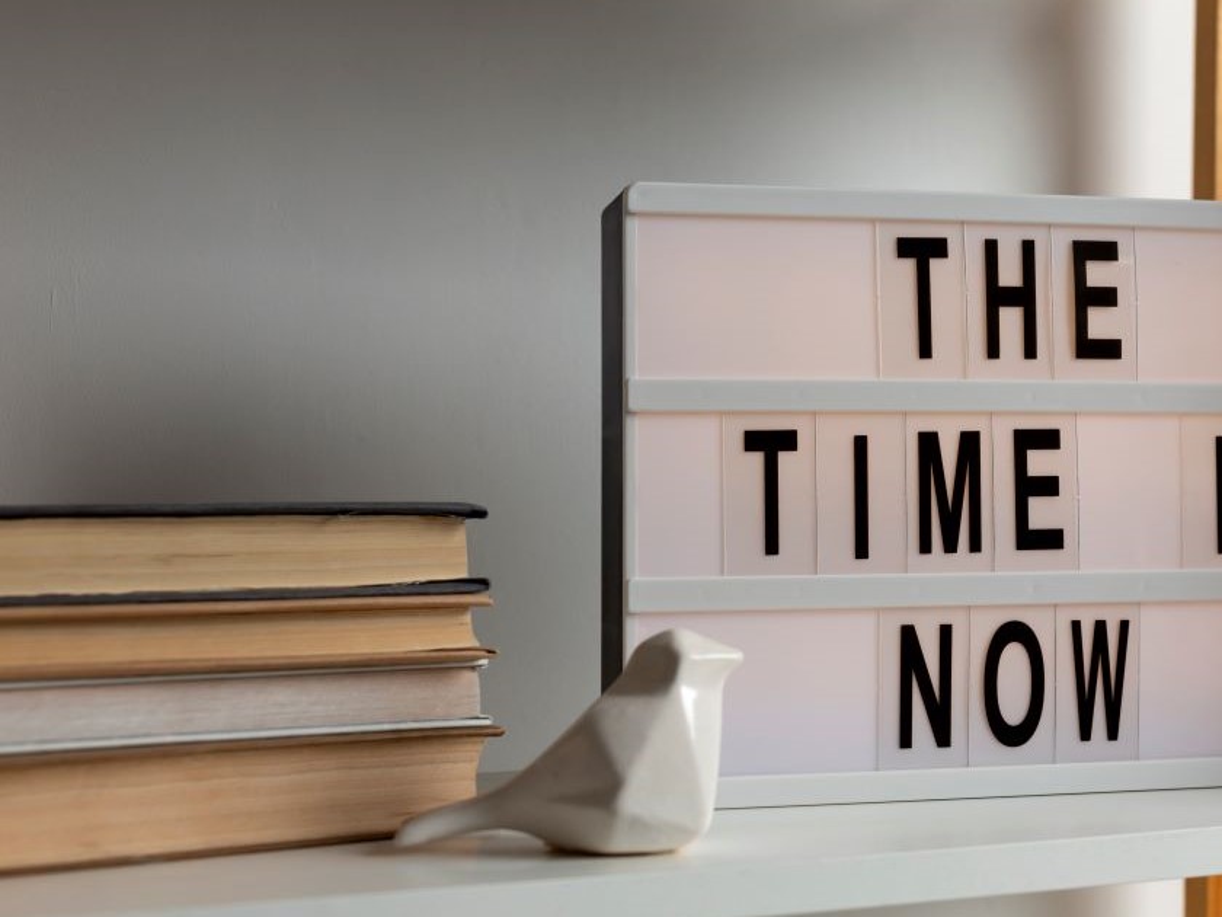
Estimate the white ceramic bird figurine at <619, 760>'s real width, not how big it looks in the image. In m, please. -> ~0.054 metres
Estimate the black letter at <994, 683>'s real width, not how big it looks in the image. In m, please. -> ~0.022 metres
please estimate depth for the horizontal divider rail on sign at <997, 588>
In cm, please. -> ~88.9 centimetres
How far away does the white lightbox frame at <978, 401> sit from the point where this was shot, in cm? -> ~89.1 centimetres
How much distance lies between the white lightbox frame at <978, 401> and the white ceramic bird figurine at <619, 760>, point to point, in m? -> ~0.209 metres
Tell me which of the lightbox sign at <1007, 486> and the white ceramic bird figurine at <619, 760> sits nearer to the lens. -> the white ceramic bird figurine
